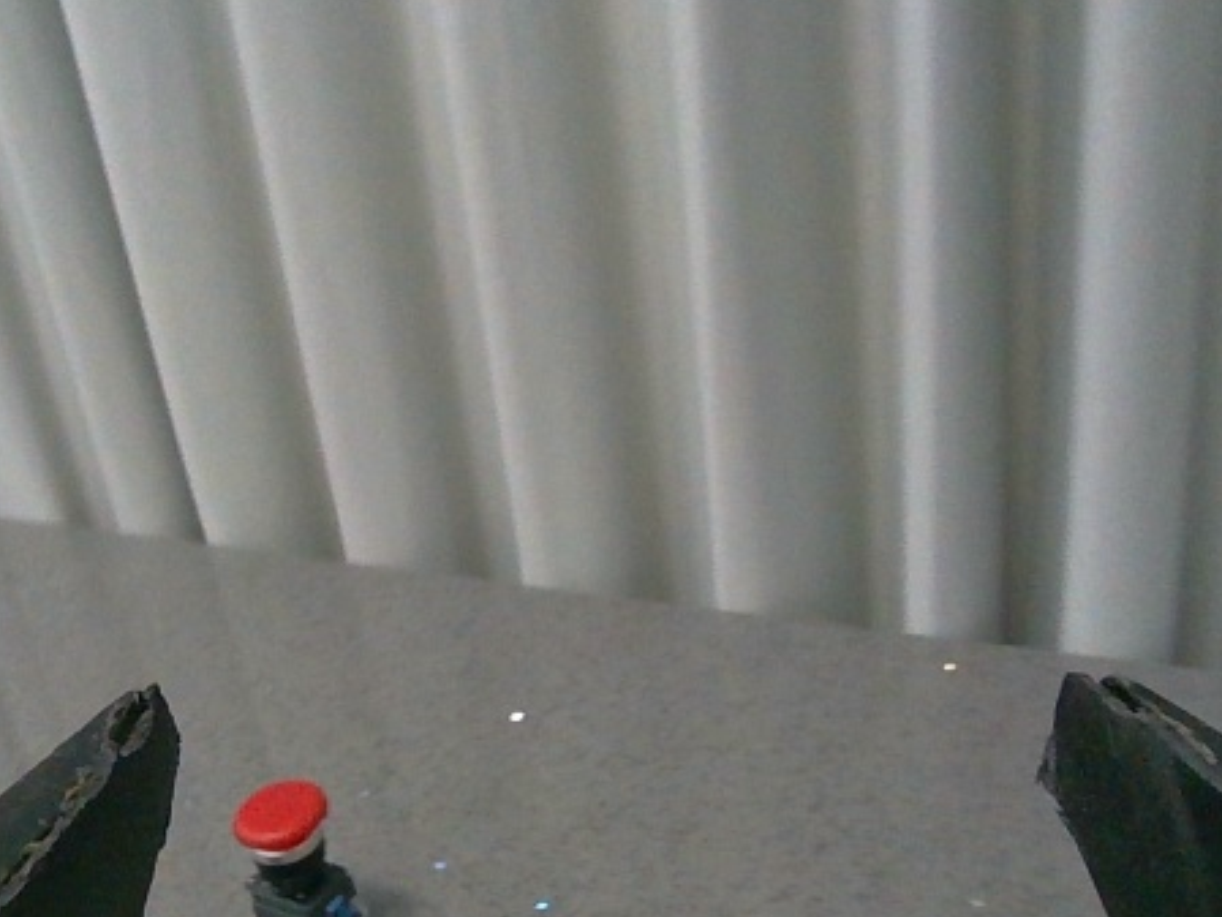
When adding a border on one side to centre the red-capped button at pixel (281, 814), which side is left without a border, left or right?
right
For a narrow frame that holds only half the photo, left or right, which half should go in so the red-capped button at pixel (281, 814) is included?
left
